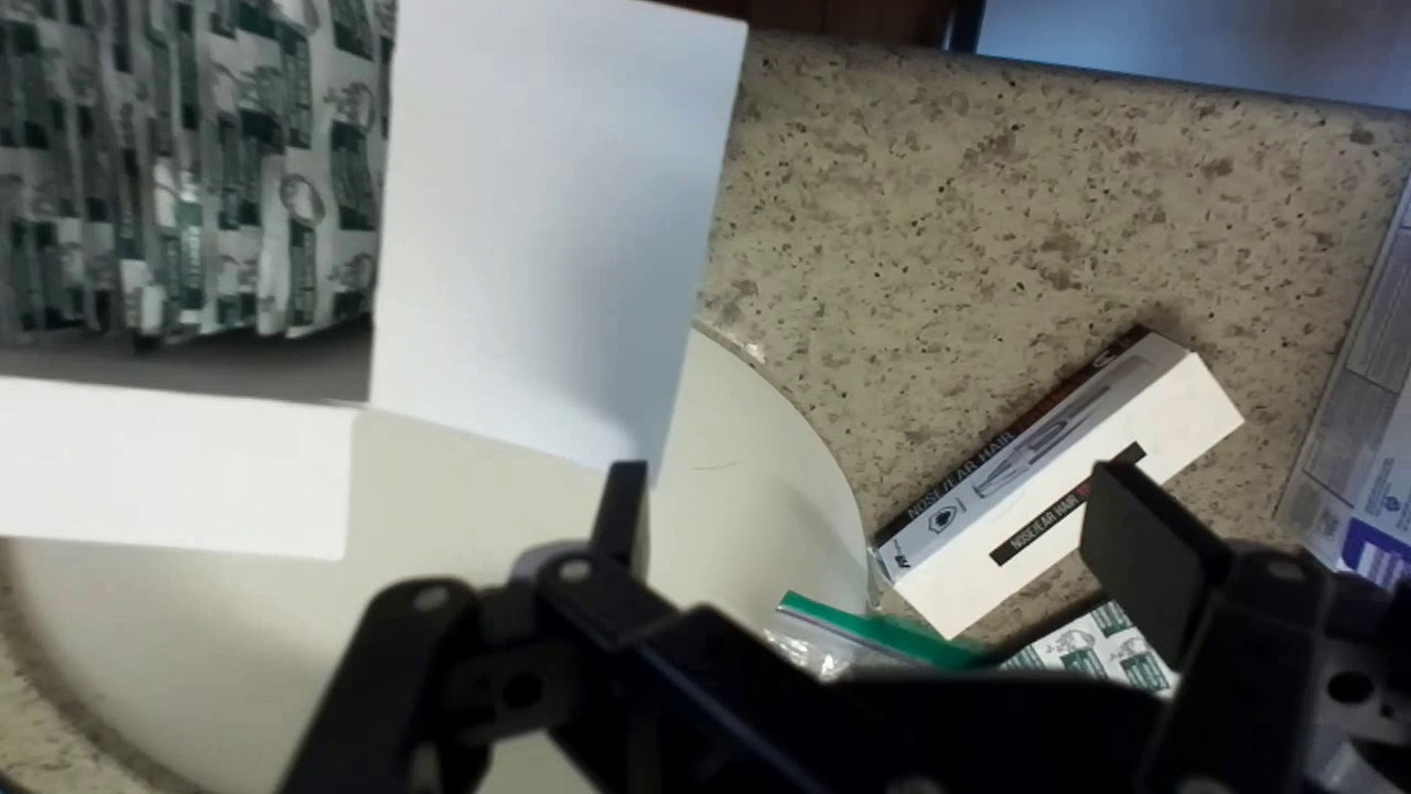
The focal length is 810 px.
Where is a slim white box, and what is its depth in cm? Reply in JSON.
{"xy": [1025, 508], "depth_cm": 34.2}
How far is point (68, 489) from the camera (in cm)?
18.9
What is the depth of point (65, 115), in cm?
18.2
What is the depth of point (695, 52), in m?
0.147
